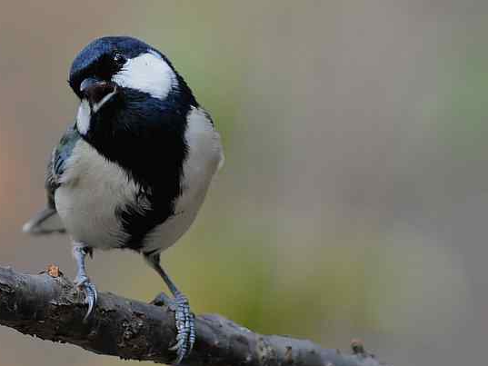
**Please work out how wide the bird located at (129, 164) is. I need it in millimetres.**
47

